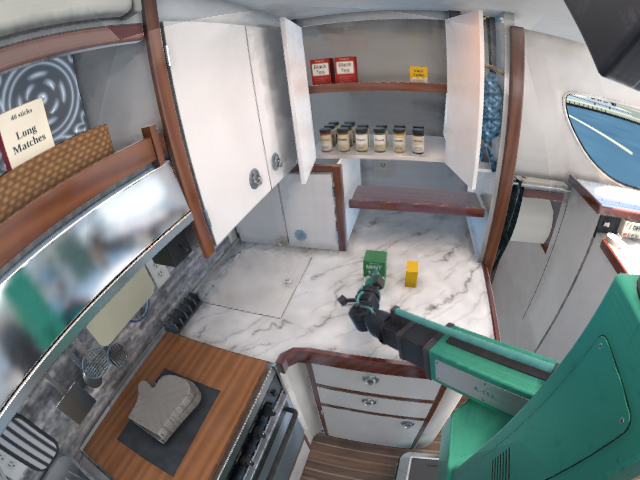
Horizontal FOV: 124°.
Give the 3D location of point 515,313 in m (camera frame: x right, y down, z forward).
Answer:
(1.557, 0.585, 1.955)

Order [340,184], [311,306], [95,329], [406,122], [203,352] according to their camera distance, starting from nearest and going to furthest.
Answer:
[95,329], [203,352], [311,306], [340,184], [406,122]

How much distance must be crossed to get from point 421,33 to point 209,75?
80.4 centimetres

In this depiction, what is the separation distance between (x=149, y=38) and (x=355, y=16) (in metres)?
0.69

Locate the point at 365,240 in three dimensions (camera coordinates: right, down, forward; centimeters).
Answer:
(19.2, 0.2, 123.9)

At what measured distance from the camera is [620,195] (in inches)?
38.81

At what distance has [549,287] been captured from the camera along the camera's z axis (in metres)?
1.43

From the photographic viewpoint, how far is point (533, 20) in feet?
1.82

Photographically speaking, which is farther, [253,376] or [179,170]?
[253,376]

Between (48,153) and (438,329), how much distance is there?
714 millimetres

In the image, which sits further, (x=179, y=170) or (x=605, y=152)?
(x=605, y=152)

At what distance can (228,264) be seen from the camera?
1.19m

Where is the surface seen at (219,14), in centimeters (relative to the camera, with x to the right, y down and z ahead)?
(-22.3, -50.1, 49.9)

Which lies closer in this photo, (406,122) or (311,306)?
(311,306)

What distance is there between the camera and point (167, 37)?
37.4cm

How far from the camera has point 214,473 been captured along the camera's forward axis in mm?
501

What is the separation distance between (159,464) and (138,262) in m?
0.52

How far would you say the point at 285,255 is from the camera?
47.45 inches

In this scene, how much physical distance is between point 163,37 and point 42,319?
466 millimetres

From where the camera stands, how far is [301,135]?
31.90 inches

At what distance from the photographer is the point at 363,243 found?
48.10 inches

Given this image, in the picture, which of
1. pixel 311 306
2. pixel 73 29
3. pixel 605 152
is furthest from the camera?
pixel 605 152

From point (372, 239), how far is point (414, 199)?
26.0cm
